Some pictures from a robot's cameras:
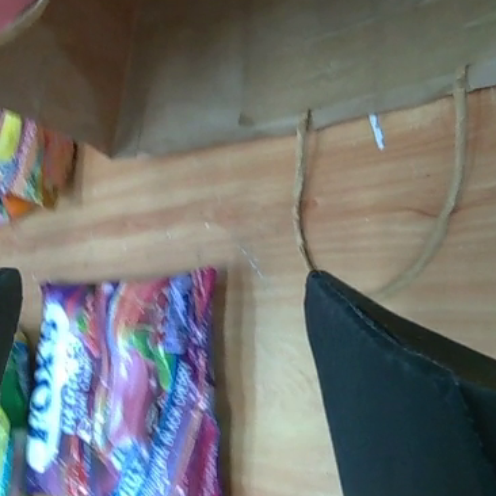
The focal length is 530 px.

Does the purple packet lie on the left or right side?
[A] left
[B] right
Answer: A
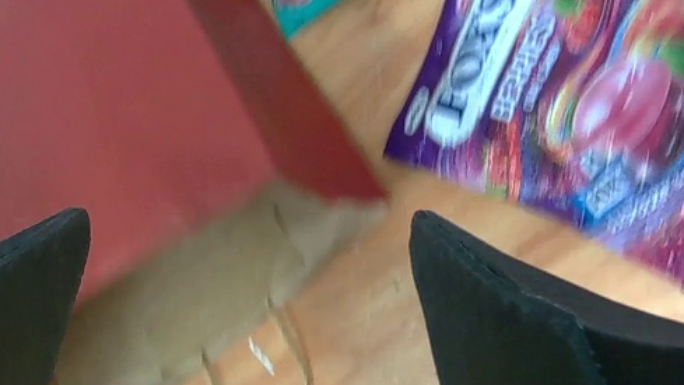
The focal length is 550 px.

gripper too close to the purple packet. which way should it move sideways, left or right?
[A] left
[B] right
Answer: A
